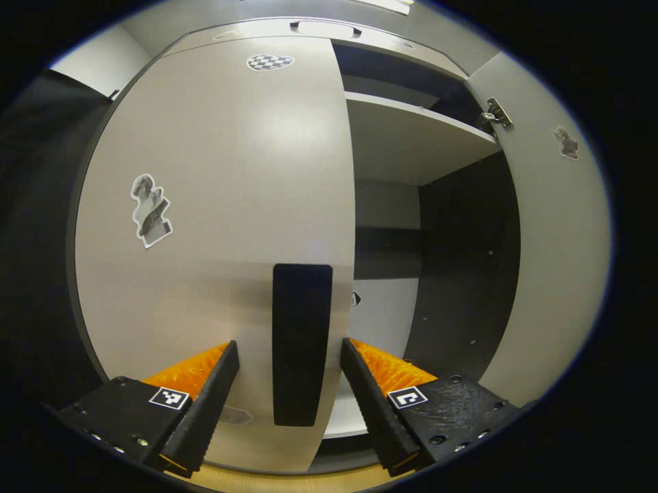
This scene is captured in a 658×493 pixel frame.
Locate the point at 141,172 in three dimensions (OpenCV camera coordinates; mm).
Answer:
(-141, -68, 114)

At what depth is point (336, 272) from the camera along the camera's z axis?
0.463ft

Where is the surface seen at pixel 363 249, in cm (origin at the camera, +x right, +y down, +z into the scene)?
(7.1, 0.7, 44.0)

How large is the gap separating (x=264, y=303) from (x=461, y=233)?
344mm

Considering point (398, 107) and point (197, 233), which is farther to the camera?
point (398, 107)

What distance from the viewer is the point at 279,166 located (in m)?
0.137

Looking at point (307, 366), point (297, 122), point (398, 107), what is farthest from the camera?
point (398, 107)

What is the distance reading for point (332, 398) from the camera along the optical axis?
137 millimetres

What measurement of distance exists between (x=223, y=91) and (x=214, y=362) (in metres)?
0.238

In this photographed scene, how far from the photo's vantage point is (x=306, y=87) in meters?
0.144

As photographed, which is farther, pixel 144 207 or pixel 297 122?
pixel 297 122

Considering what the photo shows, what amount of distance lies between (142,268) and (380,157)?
0.357 m

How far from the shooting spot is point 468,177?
0.301 metres

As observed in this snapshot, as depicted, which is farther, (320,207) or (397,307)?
(397,307)

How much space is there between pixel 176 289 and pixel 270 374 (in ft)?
0.318

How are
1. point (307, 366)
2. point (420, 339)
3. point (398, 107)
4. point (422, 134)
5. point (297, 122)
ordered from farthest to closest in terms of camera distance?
point (420, 339), point (422, 134), point (398, 107), point (297, 122), point (307, 366)

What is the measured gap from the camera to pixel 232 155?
13.0 cm

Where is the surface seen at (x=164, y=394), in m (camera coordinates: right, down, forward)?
(-0.065, 0.072, 0.051)

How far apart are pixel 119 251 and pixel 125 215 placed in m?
0.033

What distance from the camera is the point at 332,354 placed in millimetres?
138

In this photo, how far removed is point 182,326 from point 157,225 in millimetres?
84

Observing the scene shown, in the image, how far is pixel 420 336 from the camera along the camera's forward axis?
415mm

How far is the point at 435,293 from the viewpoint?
15.46 inches
